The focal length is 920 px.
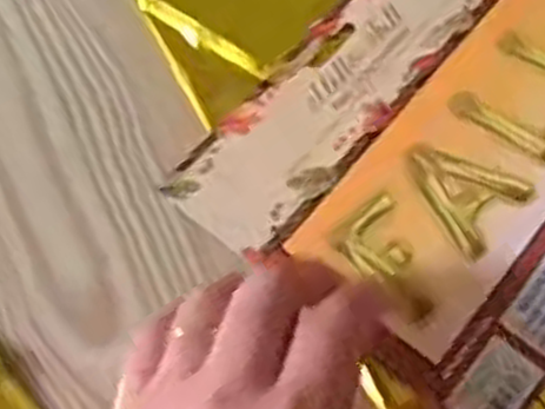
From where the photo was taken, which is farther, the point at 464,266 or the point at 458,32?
the point at 458,32

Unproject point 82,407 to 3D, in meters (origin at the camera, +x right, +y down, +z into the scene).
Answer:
(-0.068, 0.073, 0.350)

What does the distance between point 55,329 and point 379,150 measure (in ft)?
0.466

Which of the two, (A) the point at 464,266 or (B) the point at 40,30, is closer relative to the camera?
(A) the point at 464,266

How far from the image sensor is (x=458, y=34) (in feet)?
1.276

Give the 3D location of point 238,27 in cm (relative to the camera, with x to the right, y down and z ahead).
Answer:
(-1.5, -7.8, 40.4)

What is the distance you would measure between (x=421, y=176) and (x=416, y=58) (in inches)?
2.20

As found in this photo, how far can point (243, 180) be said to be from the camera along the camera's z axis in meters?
0.370

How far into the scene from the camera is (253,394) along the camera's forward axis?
261 mm

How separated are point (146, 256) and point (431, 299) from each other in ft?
0.372

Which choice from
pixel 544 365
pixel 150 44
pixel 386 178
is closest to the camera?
pixel 544 365

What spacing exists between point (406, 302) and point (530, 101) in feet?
0.333

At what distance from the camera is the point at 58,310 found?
0.366m

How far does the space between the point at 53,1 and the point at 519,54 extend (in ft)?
0.685

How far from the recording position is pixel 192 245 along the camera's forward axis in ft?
1.212

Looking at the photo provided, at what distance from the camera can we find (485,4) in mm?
394

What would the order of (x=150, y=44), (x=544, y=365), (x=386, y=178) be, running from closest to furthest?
1. (x=544, y=365)
2. (x=386, y=178)
3. (x=150, y=44)

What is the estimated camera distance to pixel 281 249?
1.166 feet

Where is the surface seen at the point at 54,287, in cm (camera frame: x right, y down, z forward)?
(-8.3, 3.1, 37.1)

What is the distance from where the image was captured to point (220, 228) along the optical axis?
364 mm

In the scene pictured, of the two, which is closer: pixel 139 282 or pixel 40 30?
pixel 139 282

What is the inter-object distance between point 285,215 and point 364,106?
58mm

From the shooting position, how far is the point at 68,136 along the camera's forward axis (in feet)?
1.300
